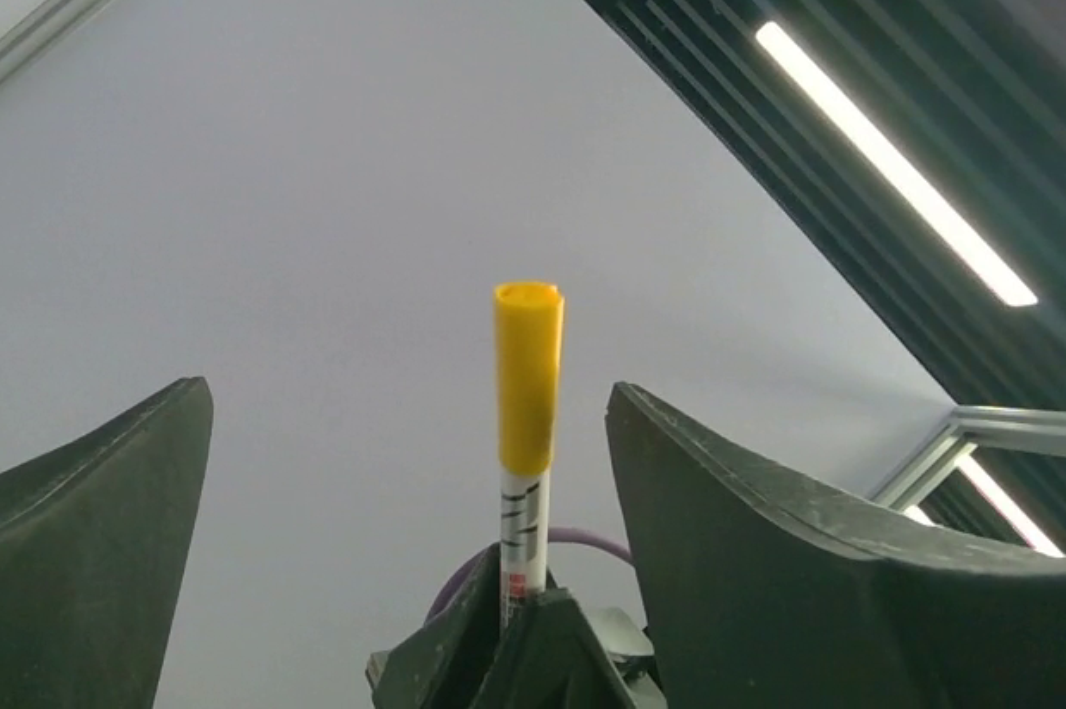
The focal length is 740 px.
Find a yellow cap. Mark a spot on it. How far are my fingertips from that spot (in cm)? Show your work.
Where the fingertips would meet: pixel (412, 397), depth ≈ 14.9 cm
Yellow cap: pixel (529, 300), depth ≈ 12.6 cm
Ahead = object depth - fingertip depth = 12.6 - 14.9 = -2.3 cm
Right of the fingertips ≈ 2.0 cm
Down from the fingertips ≈ -1.9 cm
Straight-line distance = √(ahead² + right² + down²) = √((-2.3)² + 2.0² + (-1.9)²) = 3.6 cm
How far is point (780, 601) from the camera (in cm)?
7.8
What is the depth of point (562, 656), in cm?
17.2
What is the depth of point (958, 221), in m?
2.33
